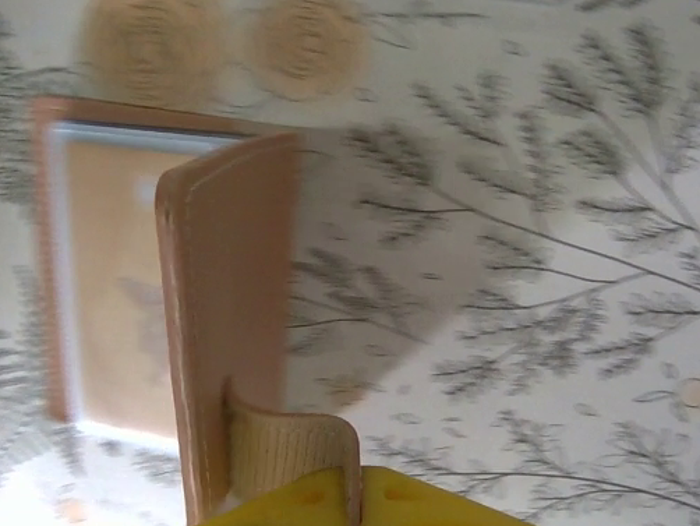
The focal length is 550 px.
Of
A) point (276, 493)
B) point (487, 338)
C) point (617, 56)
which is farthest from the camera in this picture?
point (487, 338)

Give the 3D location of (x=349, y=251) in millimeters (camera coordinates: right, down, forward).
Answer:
(0, -3, 153)

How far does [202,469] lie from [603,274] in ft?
0.36

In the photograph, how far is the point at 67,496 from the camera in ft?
0.64

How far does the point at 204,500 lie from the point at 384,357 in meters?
0.07

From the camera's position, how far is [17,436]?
19.3 centimetres

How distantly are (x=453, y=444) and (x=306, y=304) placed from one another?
61 millimetres

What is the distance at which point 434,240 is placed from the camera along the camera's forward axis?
148 mm

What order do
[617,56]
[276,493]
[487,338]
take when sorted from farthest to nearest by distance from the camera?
[487,338]
[617,56]
[276,493]

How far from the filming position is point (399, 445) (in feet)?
0.54

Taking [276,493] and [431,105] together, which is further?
[431,105]

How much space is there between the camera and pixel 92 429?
17.6 cm

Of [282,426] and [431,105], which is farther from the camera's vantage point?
[431,105]

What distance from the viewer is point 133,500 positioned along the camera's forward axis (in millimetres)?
190

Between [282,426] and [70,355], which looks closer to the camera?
[282,426]

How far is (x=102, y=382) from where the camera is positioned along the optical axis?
0.523 feet

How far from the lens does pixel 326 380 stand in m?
0.16

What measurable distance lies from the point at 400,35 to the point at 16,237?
133 millimetres

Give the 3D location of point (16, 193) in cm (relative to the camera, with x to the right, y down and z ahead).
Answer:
(-10.3, -2.2, 16.7)

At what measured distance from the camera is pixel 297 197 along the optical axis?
0.15 meters

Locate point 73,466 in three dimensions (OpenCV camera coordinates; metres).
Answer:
(-0.100, 0.074, 0.192)

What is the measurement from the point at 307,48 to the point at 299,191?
3.7 centimetres

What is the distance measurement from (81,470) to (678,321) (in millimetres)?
199
